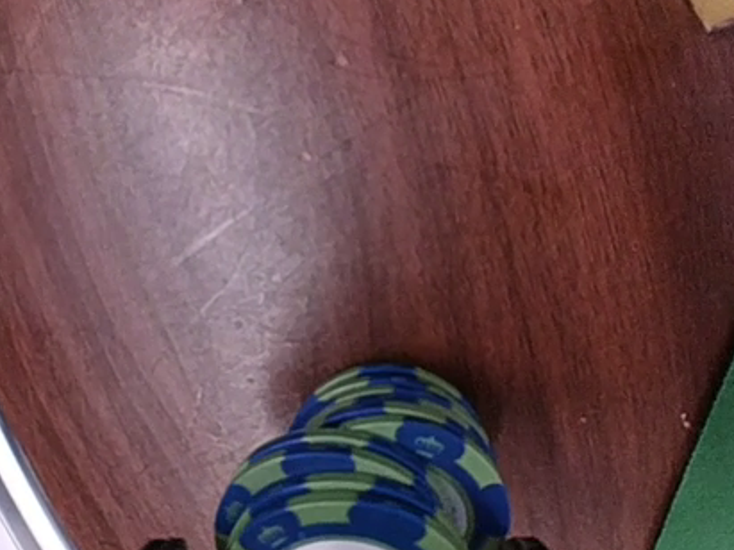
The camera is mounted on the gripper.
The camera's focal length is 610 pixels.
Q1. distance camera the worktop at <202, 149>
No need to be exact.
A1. around 12 cm

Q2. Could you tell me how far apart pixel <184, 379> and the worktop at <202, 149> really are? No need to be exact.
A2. around 5 cm

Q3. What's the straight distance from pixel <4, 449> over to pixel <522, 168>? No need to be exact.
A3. around 15 cm

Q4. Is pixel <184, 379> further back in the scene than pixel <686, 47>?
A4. yes

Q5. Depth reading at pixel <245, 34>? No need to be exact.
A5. around 11 cm

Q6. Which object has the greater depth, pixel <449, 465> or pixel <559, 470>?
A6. pixel <559, 470>

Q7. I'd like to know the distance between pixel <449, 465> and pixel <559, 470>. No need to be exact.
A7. around 4 cm

